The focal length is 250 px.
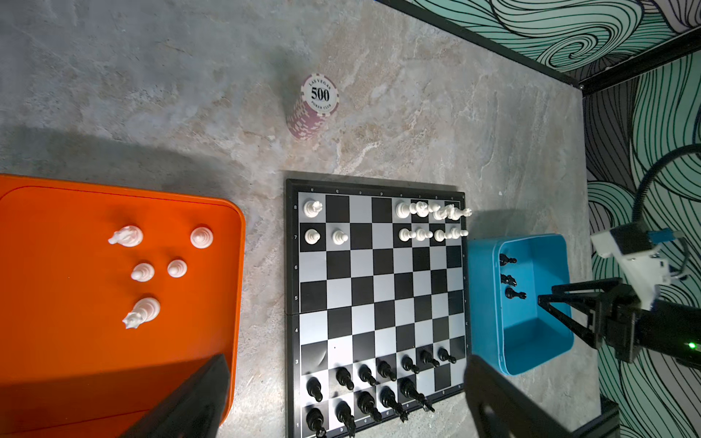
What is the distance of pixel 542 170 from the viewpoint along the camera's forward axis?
50.7cm

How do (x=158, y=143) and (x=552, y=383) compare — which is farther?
(x=552, y=383)

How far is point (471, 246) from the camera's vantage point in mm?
389

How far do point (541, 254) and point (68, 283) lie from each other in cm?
65.0

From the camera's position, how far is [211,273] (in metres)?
0.253

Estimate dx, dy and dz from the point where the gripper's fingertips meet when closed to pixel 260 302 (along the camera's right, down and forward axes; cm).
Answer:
(-9.4, 2.9, 18.0)

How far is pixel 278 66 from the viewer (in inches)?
11.62

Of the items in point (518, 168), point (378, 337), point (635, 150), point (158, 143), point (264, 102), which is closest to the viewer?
point (158, 143)

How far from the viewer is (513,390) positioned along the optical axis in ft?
0.240

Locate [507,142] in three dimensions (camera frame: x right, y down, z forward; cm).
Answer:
(30.6, -14.6, 46.4)

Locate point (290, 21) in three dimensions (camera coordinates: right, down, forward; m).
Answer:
(-0.067, -0.235, 0.304)

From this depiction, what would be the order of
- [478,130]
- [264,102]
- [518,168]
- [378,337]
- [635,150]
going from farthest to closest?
1. [635,150]
2. [518,168]
3. [478,130]
4. [378,337]
5. [264,102]

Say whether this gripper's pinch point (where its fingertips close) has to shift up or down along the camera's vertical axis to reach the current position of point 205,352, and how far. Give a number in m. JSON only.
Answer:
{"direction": "down", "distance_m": 0.069}

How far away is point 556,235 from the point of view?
0.413 metres

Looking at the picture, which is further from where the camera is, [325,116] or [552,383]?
[552,383]

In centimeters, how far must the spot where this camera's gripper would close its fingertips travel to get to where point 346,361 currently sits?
22.4

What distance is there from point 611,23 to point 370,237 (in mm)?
623

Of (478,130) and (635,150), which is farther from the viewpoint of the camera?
(635,150)

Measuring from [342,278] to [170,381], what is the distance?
19.2 centimetres

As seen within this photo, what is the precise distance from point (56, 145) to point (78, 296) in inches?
4.88

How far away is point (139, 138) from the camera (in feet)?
0.778

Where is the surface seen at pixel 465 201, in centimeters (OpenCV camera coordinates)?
(19.0, -3.5, 39.0)

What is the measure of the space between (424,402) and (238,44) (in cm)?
44.3

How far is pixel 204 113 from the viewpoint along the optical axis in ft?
0.855

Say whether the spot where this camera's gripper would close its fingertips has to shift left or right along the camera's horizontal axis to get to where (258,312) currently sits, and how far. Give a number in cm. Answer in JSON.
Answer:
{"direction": "left", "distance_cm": 9.5}

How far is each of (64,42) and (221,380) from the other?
0.318 metres

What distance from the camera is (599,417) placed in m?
0.549
